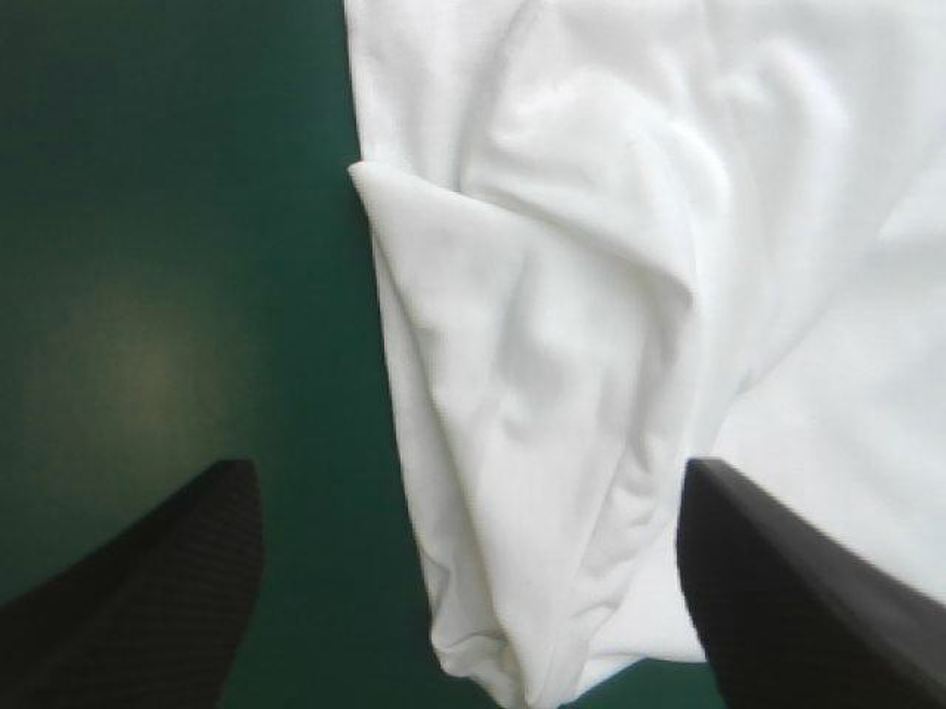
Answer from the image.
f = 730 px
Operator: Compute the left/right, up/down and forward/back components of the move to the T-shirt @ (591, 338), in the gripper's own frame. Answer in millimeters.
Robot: Right: 42 mm; down: 24 mm; forward: 132 mm.
